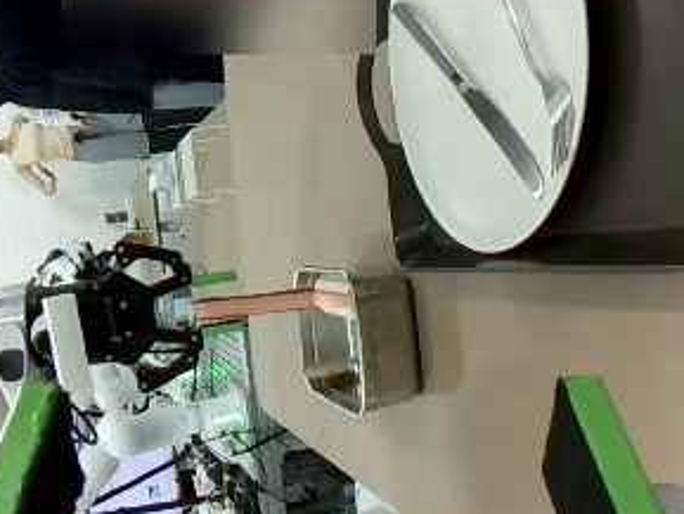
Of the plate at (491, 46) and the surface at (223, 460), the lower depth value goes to the plate at (491, 46).
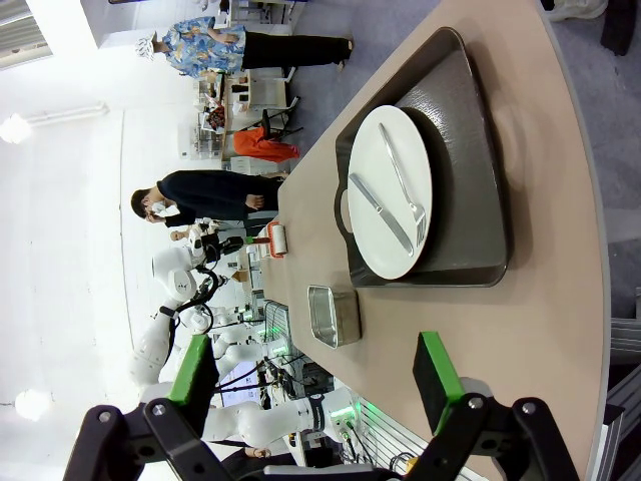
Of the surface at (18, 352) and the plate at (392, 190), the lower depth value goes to the plate at (392, 190).
